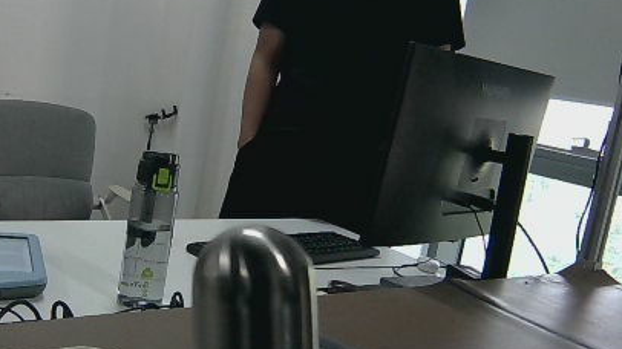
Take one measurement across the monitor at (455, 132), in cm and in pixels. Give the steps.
Physical size: about 31.6 cm
Edge pixels: (426, 242), (476, 59)
Apparent size = sqrt((476 - 426)^2 + (242 - 59)^2) = 190 px
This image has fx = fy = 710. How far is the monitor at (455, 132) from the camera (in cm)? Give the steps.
Depth = focal length * physical size / apparent size = 710 * 31.6 / 190 = 118.1 cm
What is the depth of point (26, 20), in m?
2.573
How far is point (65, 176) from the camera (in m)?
2.408
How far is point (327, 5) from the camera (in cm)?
176.3
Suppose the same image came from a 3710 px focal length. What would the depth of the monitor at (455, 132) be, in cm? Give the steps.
Depth = focal length * physical size / apparent size = 3710 * 31.6 / 190 = 617.0 cm
